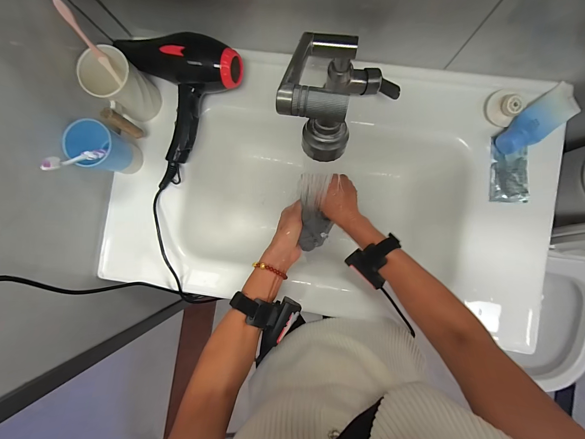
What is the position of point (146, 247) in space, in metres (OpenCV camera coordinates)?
(-0.282, 0.053, 0.512)

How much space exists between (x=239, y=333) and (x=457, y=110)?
19.80 inches

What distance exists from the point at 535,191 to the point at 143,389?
1.594 meters

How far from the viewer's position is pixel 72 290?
0.321m

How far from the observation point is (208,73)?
18.25 inches

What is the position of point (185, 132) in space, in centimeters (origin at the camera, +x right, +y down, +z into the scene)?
(-18.1, -14.7, 44.7)

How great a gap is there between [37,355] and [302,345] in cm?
41.5

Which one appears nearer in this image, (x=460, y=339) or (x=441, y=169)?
(x=460, y=339)

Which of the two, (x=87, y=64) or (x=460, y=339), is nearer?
(x=460, y=339)

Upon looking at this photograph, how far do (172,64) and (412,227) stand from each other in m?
0.510

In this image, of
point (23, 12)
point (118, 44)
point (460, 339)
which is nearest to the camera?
point (460, 339)

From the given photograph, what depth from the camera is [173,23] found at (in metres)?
0.446

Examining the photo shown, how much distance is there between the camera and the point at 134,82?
406mm

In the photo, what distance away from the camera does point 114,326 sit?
54.6 cm

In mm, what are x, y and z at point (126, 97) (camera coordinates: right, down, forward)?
(-258, -189, 410)

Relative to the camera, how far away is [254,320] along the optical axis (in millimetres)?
355

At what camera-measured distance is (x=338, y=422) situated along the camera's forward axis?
9.83 inches

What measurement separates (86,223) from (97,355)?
0.918 feet

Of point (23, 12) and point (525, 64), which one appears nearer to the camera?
point (23, 12)

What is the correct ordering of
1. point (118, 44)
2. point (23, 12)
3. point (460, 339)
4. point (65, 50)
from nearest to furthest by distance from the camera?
point (460, 339) → point (23, 12) → point (65, 50) → point (118, 44)

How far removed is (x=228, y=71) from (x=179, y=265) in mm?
337

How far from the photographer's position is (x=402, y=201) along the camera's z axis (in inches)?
20.53

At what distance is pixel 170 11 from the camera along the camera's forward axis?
43.3cm
